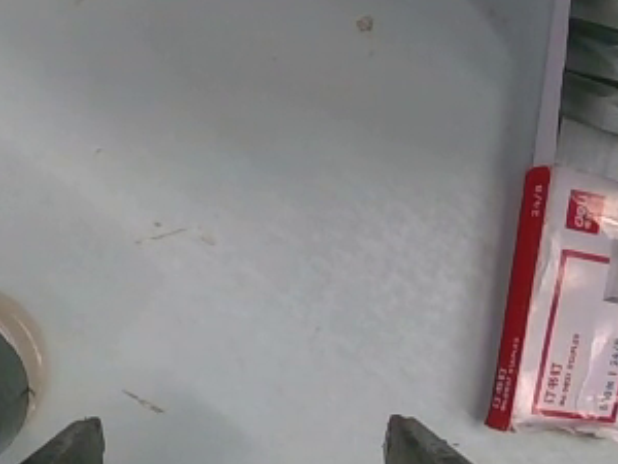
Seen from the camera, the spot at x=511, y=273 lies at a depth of 21.6 cm.
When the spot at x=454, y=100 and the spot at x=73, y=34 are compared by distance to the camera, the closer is the spot at x=73, y=34.
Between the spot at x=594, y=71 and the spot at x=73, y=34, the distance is 13.1 cm.
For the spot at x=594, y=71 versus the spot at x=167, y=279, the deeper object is the spot at x=594, y=71.
